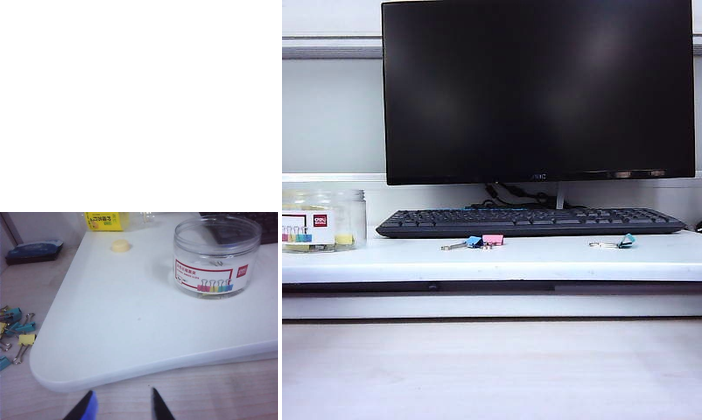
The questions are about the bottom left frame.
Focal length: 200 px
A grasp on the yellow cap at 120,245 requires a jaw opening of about four centimetres.
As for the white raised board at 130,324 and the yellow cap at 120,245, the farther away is the yellow cap.
